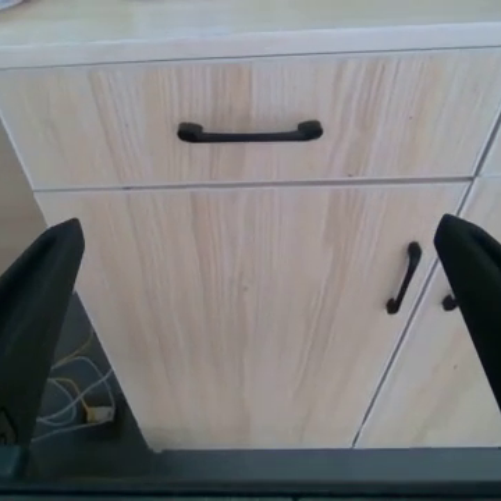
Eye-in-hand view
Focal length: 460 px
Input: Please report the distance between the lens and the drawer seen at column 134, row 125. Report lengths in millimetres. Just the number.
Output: 421
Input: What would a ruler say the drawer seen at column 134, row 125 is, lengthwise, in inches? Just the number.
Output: 18.1
